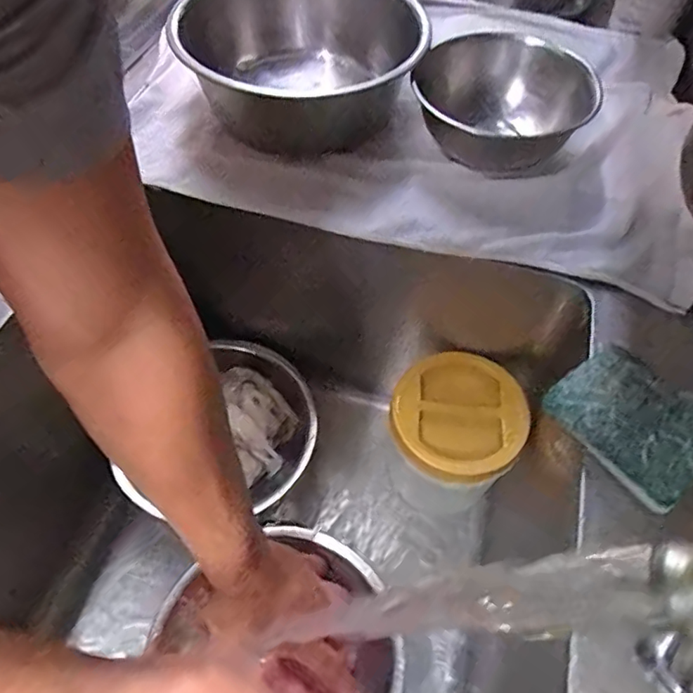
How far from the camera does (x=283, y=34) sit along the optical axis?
595mm

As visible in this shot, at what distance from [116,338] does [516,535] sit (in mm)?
468

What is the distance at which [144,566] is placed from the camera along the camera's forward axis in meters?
0.627

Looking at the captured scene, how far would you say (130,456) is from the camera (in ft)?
1.196

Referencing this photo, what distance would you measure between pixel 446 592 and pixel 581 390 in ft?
1.073

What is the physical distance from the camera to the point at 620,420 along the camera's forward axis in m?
0.364

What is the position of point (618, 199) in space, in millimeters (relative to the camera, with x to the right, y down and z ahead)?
(267, -145, 535)

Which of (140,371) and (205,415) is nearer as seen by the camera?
(140,371)

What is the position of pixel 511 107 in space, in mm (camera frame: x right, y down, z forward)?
(165, -238, 545)

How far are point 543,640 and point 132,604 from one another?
1.432 feet

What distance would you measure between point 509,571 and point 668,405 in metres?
0.298

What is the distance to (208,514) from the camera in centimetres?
40.9

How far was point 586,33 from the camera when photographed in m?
0.665

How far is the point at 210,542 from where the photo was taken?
1.379 feet

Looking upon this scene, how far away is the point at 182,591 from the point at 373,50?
59.8cm

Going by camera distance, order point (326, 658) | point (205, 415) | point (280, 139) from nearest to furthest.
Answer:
point (205, 415) < point (326, 658) < point (280, 139)

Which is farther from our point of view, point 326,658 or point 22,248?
point 326,658

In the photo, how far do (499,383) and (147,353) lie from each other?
0.375 meters

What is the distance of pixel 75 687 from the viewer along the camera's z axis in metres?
0.272

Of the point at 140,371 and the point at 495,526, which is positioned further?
the point at 495,526

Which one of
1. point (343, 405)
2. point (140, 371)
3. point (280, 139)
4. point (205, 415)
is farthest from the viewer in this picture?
point (343, 405)

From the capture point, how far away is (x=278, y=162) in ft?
1.756

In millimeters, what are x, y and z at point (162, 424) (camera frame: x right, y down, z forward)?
(-119, 50, 353)
